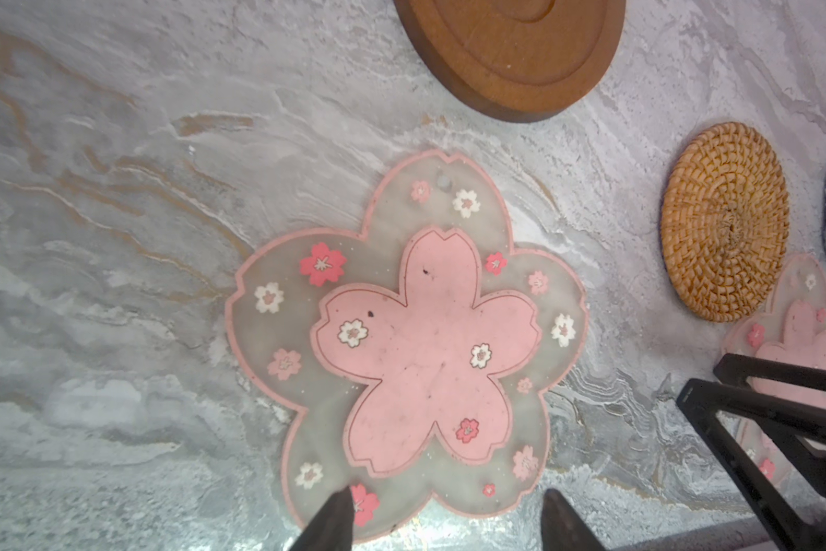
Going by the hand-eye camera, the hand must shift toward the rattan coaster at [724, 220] up.
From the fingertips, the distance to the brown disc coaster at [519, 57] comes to 161 millimeters.
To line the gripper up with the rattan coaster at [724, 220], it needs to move 161 millimeters to the right.
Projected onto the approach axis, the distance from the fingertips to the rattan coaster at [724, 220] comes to 141 millimeters.
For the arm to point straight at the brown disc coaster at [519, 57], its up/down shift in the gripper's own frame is 109 millimeters up.
